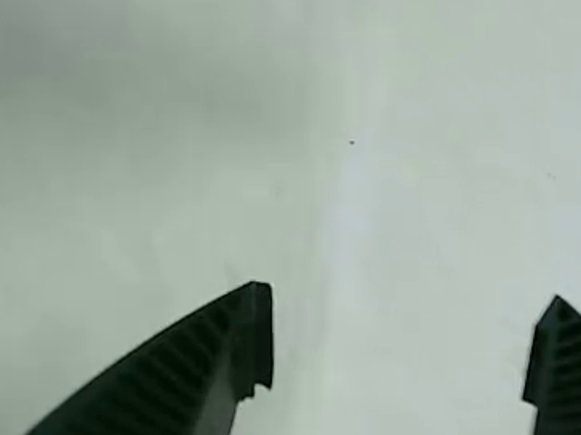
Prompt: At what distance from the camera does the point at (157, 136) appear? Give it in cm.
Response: 18.3 centimetres

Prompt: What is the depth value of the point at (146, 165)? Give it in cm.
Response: 18.5 centimetres

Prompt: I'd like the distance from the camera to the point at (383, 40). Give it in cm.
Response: 18.1 centimetres

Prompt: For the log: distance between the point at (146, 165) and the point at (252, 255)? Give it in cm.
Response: 3.6 centimetres

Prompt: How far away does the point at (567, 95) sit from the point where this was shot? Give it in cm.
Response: 18.7 centimetres

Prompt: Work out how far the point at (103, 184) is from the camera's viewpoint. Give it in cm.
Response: 18.6 centimetres

